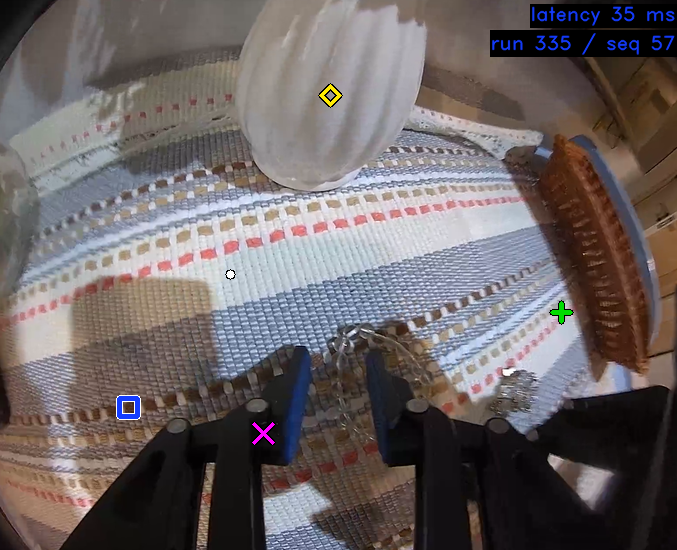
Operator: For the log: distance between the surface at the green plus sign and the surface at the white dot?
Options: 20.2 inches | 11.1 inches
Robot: 11.1 inches
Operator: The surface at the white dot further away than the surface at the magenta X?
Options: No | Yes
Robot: Yes
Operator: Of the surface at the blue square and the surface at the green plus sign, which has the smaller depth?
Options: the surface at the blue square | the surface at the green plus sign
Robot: the surface at the blue square
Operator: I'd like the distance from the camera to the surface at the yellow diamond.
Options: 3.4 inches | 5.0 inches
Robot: 3.4 inches
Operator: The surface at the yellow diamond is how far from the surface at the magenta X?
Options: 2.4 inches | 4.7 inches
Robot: 4.7 inches
